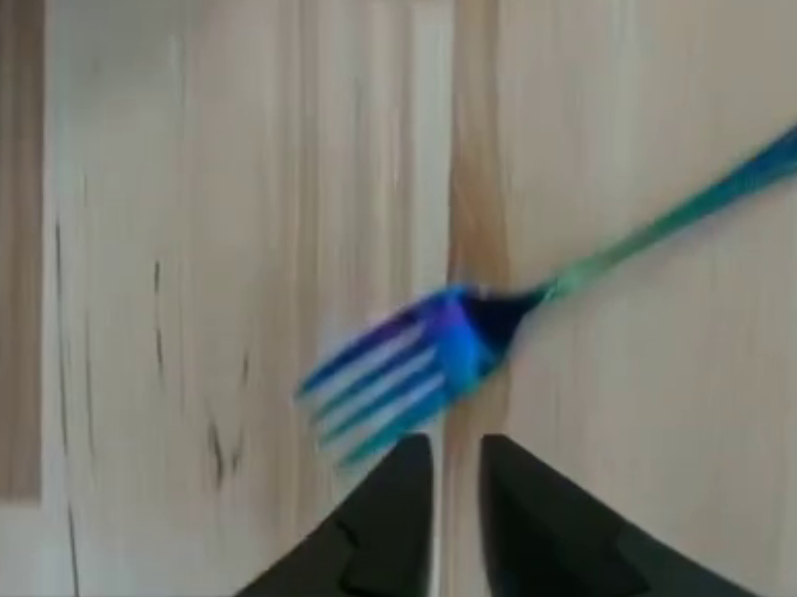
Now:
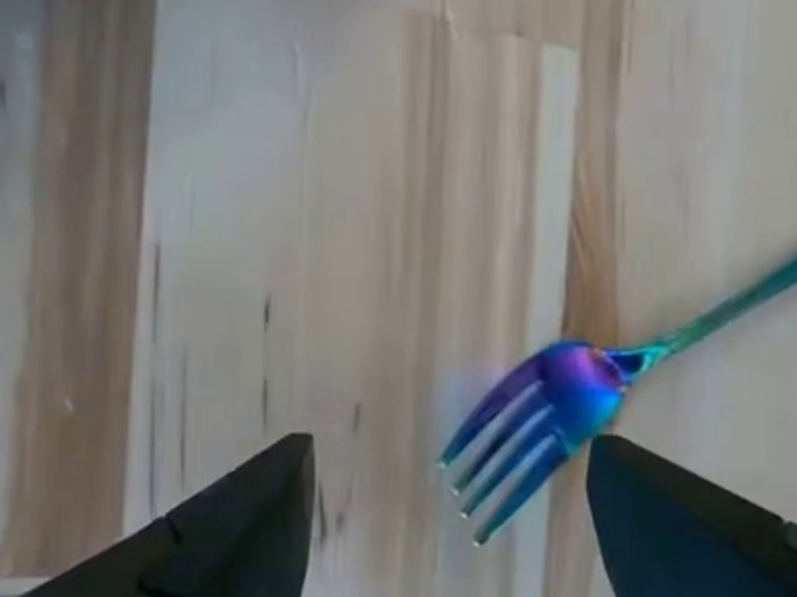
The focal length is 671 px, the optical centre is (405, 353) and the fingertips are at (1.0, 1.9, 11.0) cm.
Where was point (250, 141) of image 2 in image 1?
[135, 125]
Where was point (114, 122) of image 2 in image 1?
[15, 119]
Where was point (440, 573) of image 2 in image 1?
[334, 500]
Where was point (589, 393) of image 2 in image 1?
[476, 334]
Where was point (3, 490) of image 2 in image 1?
out of view
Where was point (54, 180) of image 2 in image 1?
out of view
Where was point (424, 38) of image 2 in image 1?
[293, 9]
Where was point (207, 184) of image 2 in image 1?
[98, 168]
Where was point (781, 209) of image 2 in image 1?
[692, 141]
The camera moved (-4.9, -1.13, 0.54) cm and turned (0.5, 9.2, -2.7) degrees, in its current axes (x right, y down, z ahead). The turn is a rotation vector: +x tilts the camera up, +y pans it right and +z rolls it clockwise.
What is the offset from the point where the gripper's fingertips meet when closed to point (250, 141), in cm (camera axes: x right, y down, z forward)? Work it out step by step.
Match in image 1: (135, 125)
Lens distortion: small
Without the rotation = (135, 125) rotated by (-0.5, -9.2, 2.7) degrees = (13, 97)
Shift in x = 13 - 250 = -237 px
Pixels from centre = 13 - 405 = -392 px
Depth = (focal length * move right - pixels from centre * move ahead) / shift = (671 * (-4.9) - (-392) * 0.54) / (-237) = (-3287.9 - (-211.68)) / (-237) = -3076.22 / (-237) = 13.0 cm
Right of the camera = (x - centre x) * depth / focal length = (250 - 405) * 13.0 / 671 = -3.0 cm
Down from the camera = (y - centre y) * depth / focal length = (141 - 353) * 13.0 / 671 = -4.1 cm
From the fingertips = (right, down, depth) - fingertips = (-3.0, -4.1, 13.0) - (1.0, 1.9, 11.0) = (-4.0, -6.0, 2.0) cm
Between the fingers? no
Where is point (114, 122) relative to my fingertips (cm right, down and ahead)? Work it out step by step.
Match in image 1: (15, 119)
Lens distortion: small
Without the rotation = (15, 119) rotated by (-0.5, -9.2, 2.7) degrees = (-130, 76)
Shift in x = -130 - 114 = -244 px
Pixels from centre = -130 - 405 = -535 px
Depth = (focal length * move right - pixels from centre * move ahead) / shift = (671 * (-4.9) - (-535) * 0.54) / (-244) = (-3287.9 - (-288.9)) / (-244) = -2999 / (-244) = 12.3 cm
Right of the camera = (x - centre x) * depth / focal length = (114 - 405) * 12.3 / 671 = -5.3 cm
Down from the camera = (y - centre y) * depth / focal length = (122 - 353) * 12.3 / 671 = -4.2 cm
From the fingertips = (right, down, depth) - fingertips = (-5.3, -4.2, 12.3) - (1.0, 1.9, 11.0) = (-6.3, -6.1, 1.3) cm
Between the fingers? no
